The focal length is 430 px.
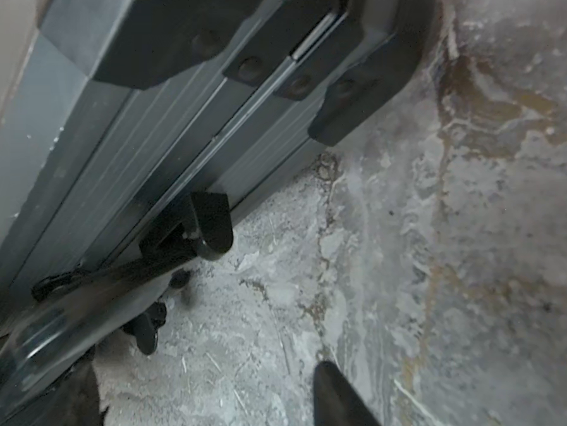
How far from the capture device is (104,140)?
0.341 ft

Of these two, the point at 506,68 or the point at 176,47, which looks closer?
the point at 176,47

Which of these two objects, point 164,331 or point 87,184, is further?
point 164,331

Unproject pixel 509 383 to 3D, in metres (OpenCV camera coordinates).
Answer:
(0.052, 0.037, 0.120)

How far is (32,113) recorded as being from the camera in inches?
3.68

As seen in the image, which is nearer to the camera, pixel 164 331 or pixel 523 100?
pixel 523 100

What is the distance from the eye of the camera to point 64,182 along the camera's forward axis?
0.115 meters

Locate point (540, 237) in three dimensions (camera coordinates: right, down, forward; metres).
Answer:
(0.059, 0.004, 0.115)

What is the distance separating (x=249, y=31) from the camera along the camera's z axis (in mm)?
89

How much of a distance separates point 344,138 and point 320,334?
6.4 cm

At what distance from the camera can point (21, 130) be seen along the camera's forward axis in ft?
0.325

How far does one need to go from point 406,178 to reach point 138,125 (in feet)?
0.270

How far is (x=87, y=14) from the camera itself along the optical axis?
7.2 cm

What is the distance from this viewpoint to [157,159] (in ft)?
0.397

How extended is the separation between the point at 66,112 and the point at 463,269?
0.361ft

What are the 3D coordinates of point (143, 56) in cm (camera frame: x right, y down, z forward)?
(-3.0, -3.0, 8.2)

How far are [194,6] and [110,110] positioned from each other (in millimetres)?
34

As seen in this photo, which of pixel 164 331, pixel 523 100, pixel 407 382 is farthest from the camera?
pixel 164 331

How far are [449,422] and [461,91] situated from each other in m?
0.083

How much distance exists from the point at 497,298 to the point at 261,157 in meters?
0.072

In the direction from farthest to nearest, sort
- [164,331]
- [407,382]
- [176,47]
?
[164,331]
[407,382]
[176,47]

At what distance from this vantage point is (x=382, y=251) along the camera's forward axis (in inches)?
5.67

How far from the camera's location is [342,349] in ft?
0.504
